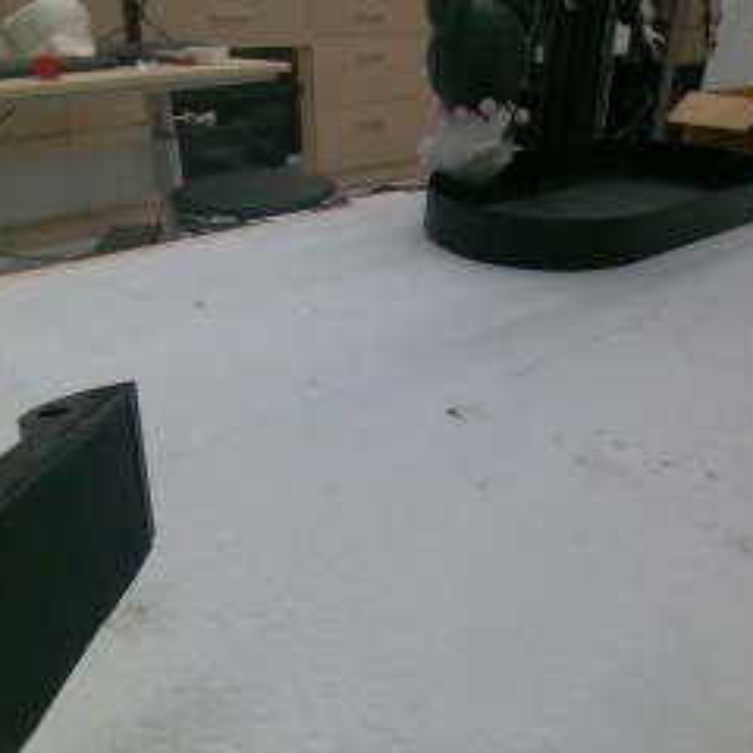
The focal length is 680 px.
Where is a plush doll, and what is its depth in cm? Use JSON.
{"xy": [491, 51], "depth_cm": 39.0}
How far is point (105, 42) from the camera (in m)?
1.843
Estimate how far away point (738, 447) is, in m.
0.235
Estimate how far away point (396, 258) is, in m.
0.399
